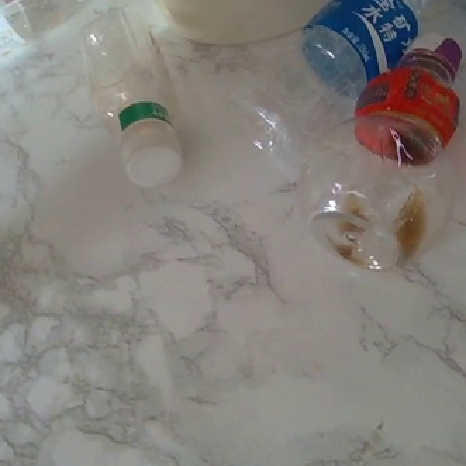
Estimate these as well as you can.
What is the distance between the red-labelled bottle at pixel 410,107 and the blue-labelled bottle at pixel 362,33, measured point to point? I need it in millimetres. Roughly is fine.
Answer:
63 millimetres.
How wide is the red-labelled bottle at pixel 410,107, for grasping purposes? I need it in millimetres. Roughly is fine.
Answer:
53 millimetres.
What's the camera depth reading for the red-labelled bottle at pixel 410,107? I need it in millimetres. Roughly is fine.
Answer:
290 millimetres.
